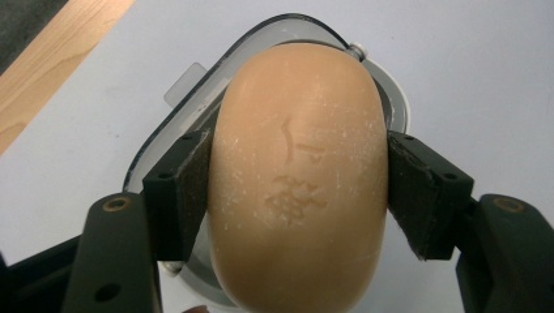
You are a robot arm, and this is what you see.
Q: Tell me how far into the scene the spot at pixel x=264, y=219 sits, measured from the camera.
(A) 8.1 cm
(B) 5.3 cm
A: A
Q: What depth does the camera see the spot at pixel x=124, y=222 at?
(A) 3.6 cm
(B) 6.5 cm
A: B
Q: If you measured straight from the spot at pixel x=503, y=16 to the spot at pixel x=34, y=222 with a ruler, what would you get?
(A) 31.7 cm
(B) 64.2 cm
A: A
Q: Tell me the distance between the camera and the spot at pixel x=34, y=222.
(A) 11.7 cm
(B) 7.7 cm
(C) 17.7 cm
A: C
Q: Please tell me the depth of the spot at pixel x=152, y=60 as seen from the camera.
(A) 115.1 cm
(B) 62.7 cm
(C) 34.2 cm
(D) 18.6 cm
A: D
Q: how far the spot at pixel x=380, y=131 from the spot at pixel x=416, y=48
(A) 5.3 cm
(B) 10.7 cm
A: B
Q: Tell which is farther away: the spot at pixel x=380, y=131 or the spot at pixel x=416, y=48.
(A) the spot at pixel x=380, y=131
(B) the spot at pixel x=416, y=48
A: B
